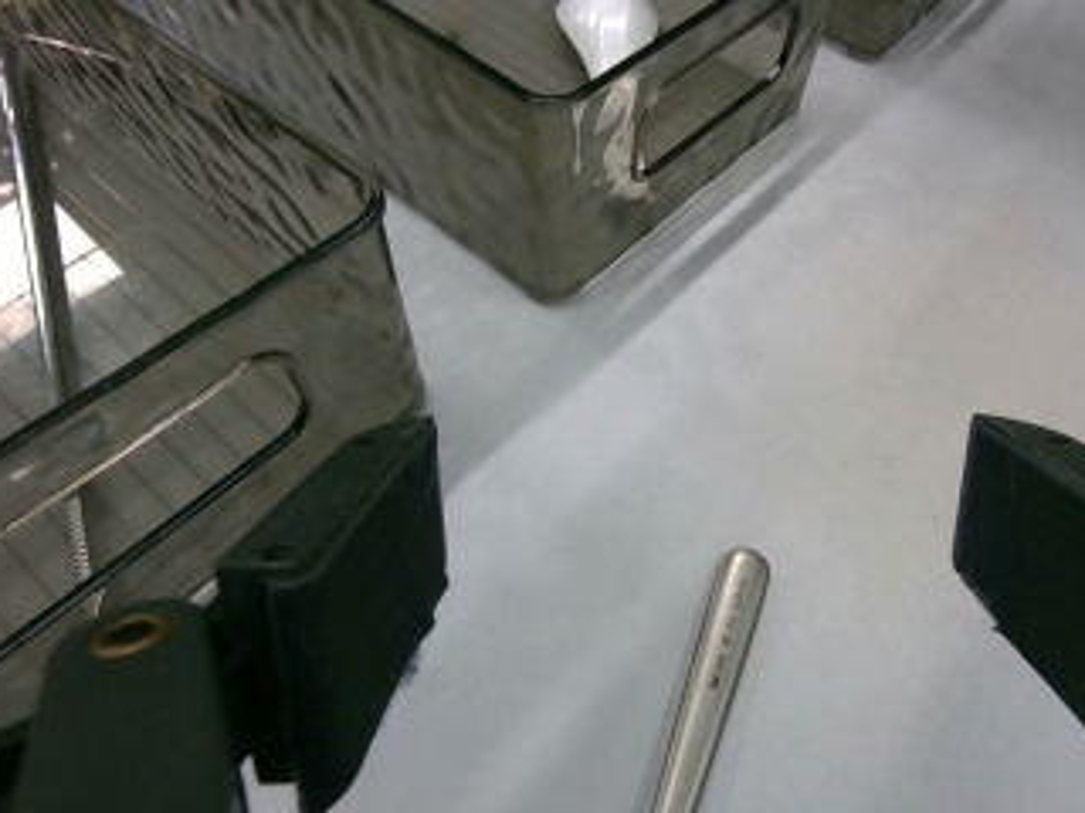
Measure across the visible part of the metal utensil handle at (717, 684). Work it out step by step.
Real span ≈ 1.3 cm
Edge pixels: (685, 675), (737, 690)
Apparent span = sqrt((737 - 685)^2 + (690 - 675)^2) = 54 px
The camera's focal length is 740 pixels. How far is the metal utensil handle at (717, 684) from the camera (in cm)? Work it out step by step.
Depth = focal length * real span / apparent span = 740 * 1.3 / 54 = 17.8 cm
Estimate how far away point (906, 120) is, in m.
0.304
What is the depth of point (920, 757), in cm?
17.6
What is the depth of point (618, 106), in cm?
19.0
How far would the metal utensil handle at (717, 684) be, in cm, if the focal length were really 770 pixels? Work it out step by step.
Depth = focal length * real span / apparent span = 770 * 1.3 / 54 = 18.5 cm
